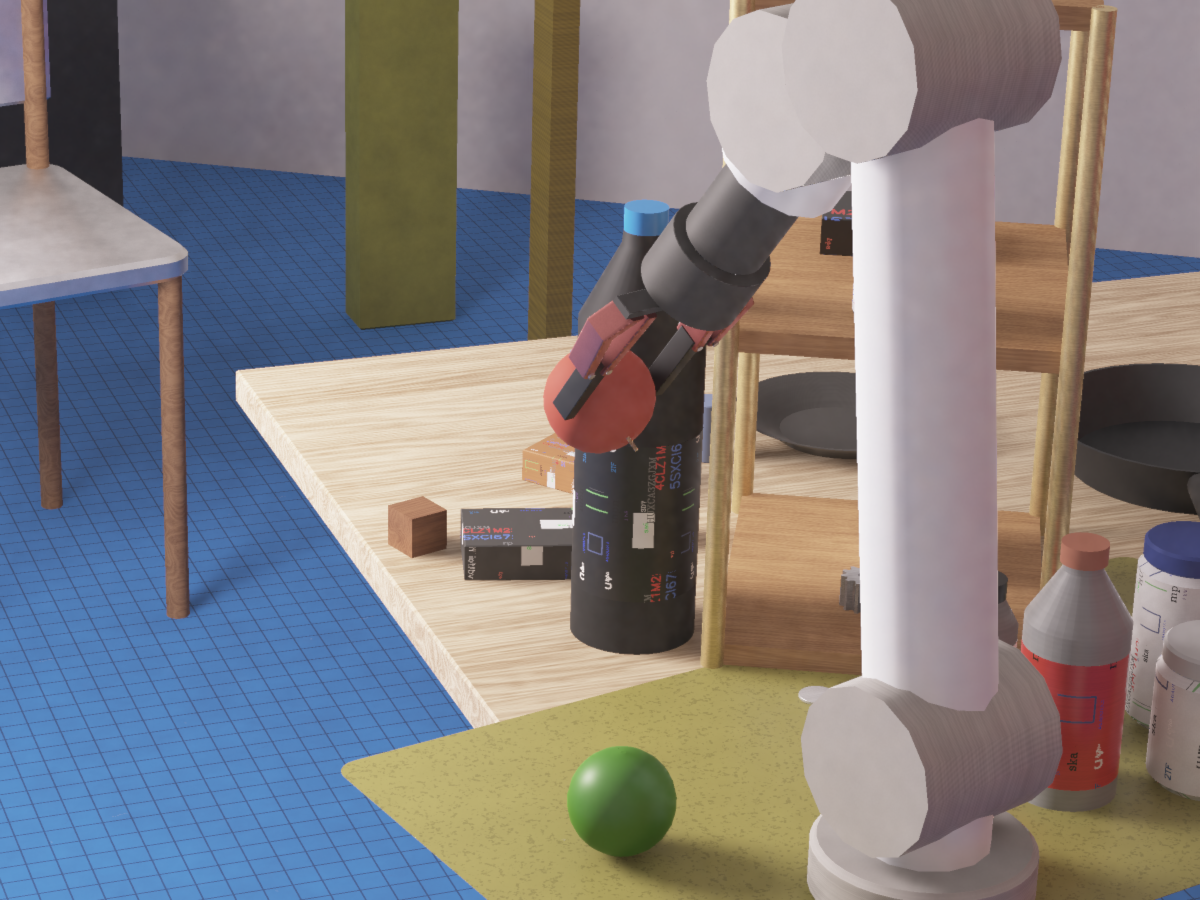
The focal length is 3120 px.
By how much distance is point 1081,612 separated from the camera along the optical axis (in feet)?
6.32

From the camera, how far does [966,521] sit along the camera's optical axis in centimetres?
175.8

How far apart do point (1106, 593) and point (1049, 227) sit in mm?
429

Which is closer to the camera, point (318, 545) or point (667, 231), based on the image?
point (667, 231)

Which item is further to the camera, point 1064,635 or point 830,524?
point 830,524

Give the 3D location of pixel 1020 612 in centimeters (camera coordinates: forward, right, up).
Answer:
(220.6, 29.7, -11.5)

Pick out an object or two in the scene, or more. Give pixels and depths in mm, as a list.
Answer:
- box (516, 543): 2262 mm

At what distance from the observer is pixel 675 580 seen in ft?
7.06

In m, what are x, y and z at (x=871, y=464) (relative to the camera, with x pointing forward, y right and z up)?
(1.762, 0.153, -0.008)

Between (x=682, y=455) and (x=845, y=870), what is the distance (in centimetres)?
39.1

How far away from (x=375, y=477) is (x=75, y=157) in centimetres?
244.1

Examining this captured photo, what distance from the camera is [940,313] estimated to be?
1.72 metres

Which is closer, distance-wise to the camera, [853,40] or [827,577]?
[853,40]

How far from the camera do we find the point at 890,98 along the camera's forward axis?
1.66 m

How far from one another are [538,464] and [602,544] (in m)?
0.30

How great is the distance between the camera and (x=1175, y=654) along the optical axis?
6.442 ft

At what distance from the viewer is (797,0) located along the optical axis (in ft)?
5.58

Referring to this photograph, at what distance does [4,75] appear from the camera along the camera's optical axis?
382.4cm
